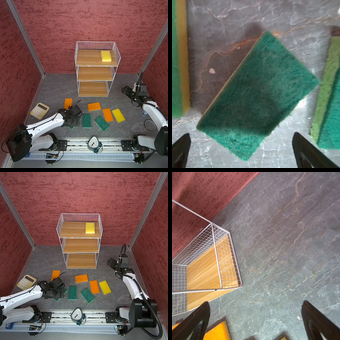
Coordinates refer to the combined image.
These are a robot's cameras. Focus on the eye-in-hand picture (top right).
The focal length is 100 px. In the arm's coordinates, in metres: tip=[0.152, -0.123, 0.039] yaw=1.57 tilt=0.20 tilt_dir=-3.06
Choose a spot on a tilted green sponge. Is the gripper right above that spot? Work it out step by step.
Tilted green sponge: pixel (258, 90)
Where the gripper would land: (240, 128)
Error right in the image ≈ 0.017 m
Error up in the image ≈ 0.039 m
Image right, in the arm's axes = (cos(yaw), sin(yaw)) = (cos(1.57), sin(1.57)) = (0.001, 1.000)
Image up, in the arm's axes = (-sin(yaw), cos(yaw)) = (-1.000, 0.001)
Move = error right × image right + error up × image up = 0.017 × (0.001, 1.000) + 0.039 × (-1.000, 0.001) = (-0.039, 0.017) m
New position = tip + move = (0.152, -0.123) + (-0.039, 0.017) = (0.113, -0.106) m
Distance to move = √((-0.039)² + 0.017²) = 0.043 m
Lined up (within 0.02 m)? 0.043 ≥ 0.02, so no
